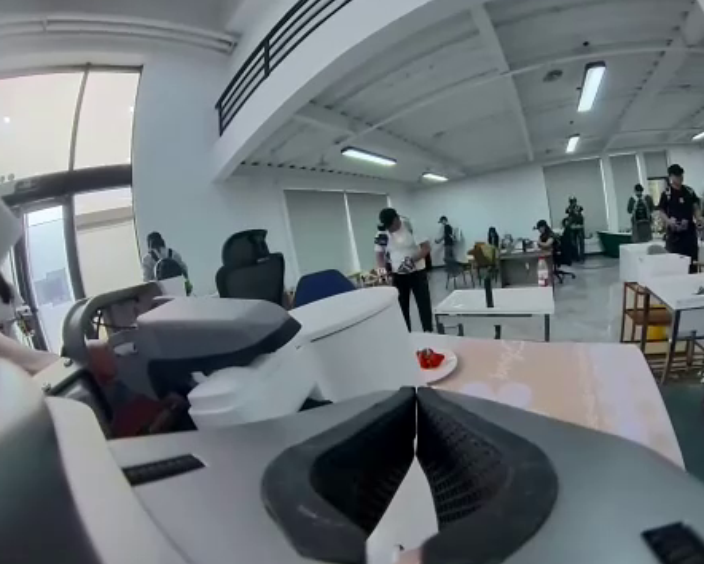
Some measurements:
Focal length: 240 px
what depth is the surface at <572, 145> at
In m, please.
about 2.9m
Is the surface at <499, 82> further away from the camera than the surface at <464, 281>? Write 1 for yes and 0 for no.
0
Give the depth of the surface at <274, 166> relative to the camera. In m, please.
about 4.1m
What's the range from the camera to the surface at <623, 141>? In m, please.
about 2.4m
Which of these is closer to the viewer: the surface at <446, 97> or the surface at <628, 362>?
the surface at <628, 362>
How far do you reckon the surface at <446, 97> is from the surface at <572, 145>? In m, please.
about 3.1m
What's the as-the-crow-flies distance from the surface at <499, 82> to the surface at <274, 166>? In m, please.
about 3.7m
